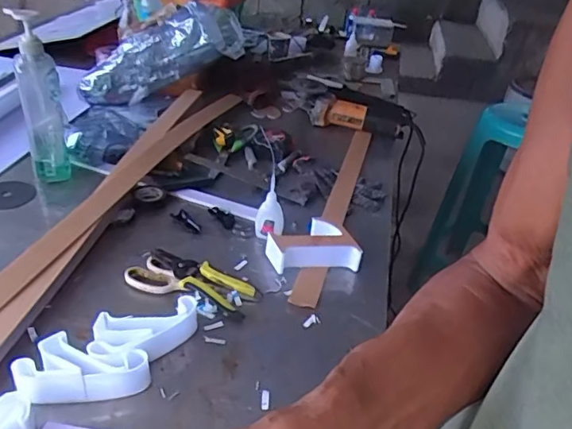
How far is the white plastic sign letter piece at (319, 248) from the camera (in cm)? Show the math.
Opposite edges: (265, 251), (361, 249)
Physical size ≈ 15.0 cm
Size in the image = √((361 - 265)² + (251 - 249)²) = 96 px
Focal length ≈ 530 px
Distance from the camera = focal length × physical size / size in the image = 530 × 15.0 / 96 = 82.8 cm
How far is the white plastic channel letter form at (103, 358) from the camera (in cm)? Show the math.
Opposite edges: (10, 368), (196, 330)
Physical size ≈ 21.9 cm
Size in the image = √((196 - 10)² + (368 - 330)²) = 190 px
Distance from the camera = focal length × physical size / size in the image = 530 × 21.9 / 190 = 61.1 cm
